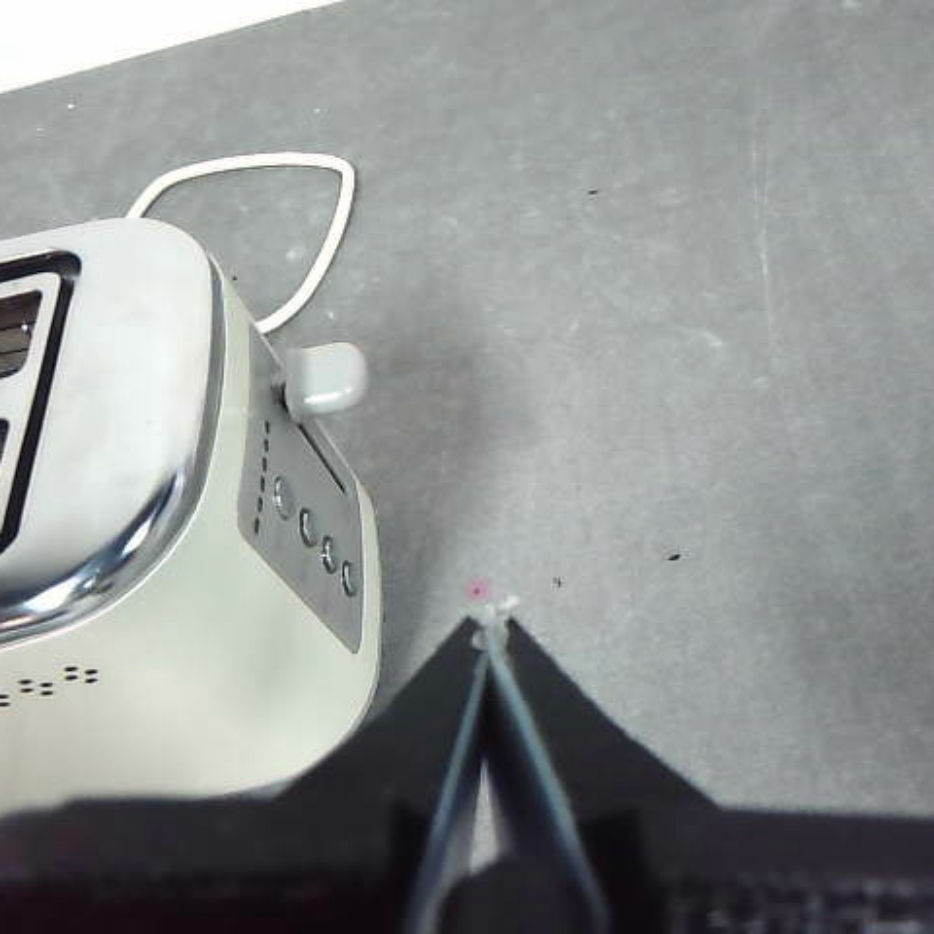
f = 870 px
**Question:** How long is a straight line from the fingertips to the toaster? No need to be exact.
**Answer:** 13 centimeters.

